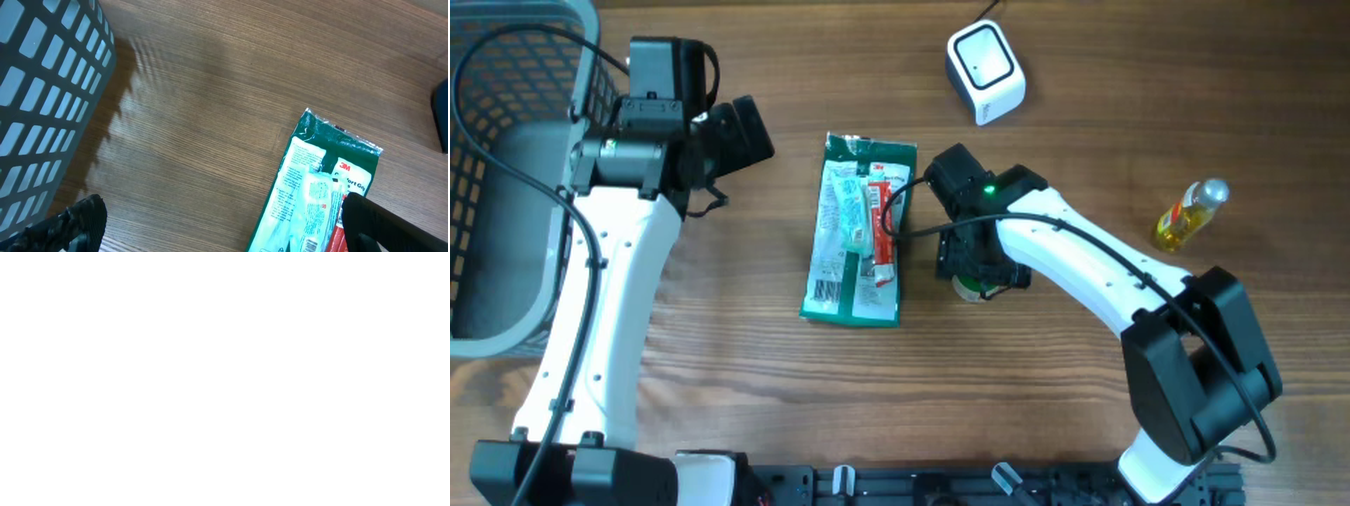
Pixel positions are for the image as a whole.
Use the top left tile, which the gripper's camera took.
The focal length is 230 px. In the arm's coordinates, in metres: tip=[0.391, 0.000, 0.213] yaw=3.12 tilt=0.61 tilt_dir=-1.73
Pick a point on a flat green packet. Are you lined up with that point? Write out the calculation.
Flat green packet: pixel (322, 189)
Where the gripper would land if lowered vertically: (208, 173)
Gap right in the picture ~ 0.141 m
Gap up in the picture ~ -0.017 m
Picture right, in the arm's axes = (cos(yaw), sin(yaw)) = (cos(3.12), sin(3.12)) = (-1.000, 0.022)
Picture up, in the arm's axes = (-sin(yaw), cos(yaw)) = (-0.022, -1.000)
Move = gap right * picture right + gap up * picture up = 0.141 * (-1.000, 0.022) + (-0.017) * (-0.022, -1.000) = (-0.141, 0.020) m
Goal = tip + move = (0.391, 0.000) + (-0.141, 0.020) = (0.250, 0.020) m
Distance to move = sqrt((-0.141)**2 + 0.020**2) = 0.142 m
Lined up (within 0.02 m)? 0.142 >= 0.02, so no
